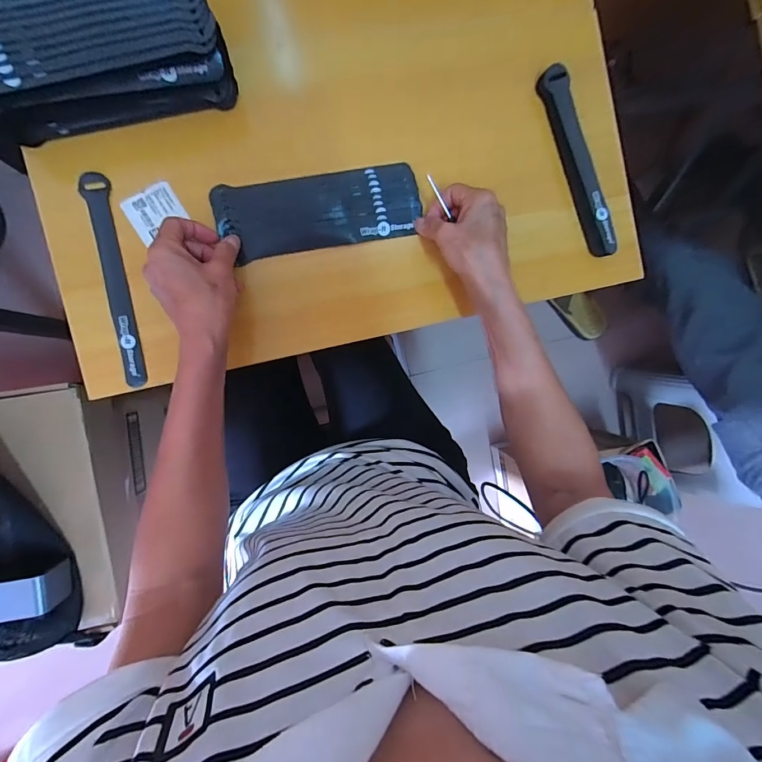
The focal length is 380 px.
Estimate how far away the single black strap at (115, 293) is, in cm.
36.3
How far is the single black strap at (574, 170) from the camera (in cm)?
40.9
